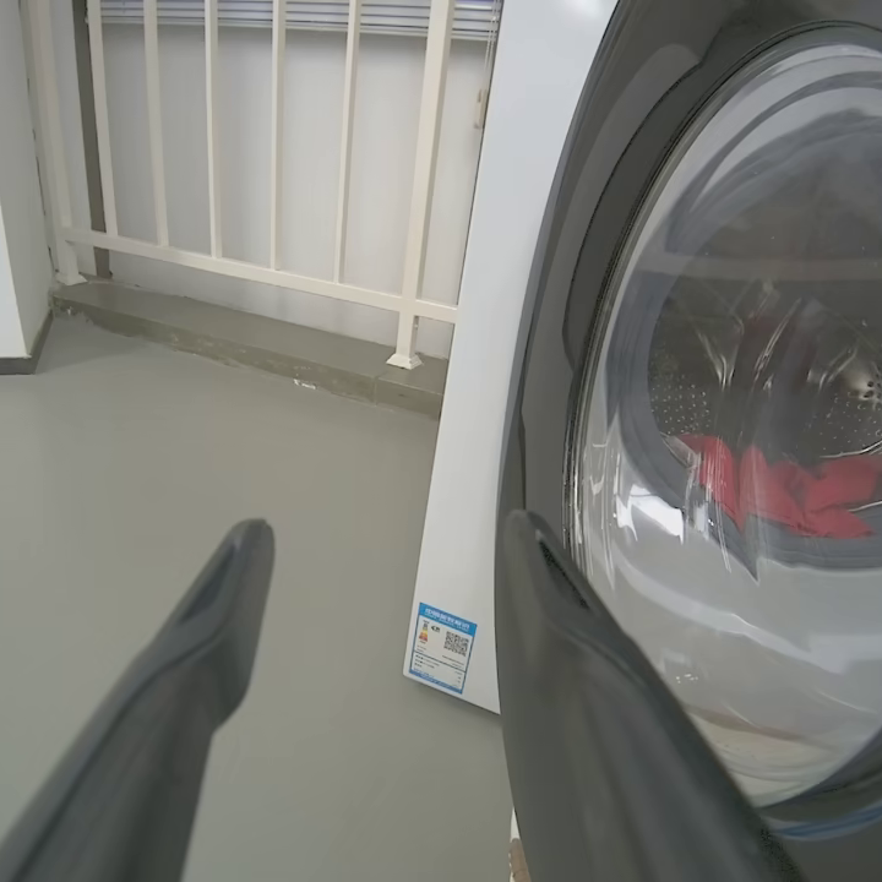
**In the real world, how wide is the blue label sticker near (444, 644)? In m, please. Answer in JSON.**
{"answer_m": 0.063}

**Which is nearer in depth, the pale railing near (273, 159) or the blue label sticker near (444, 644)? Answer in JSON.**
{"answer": "blue label sticker"}

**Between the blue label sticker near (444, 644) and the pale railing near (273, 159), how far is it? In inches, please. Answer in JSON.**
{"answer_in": 37.8}

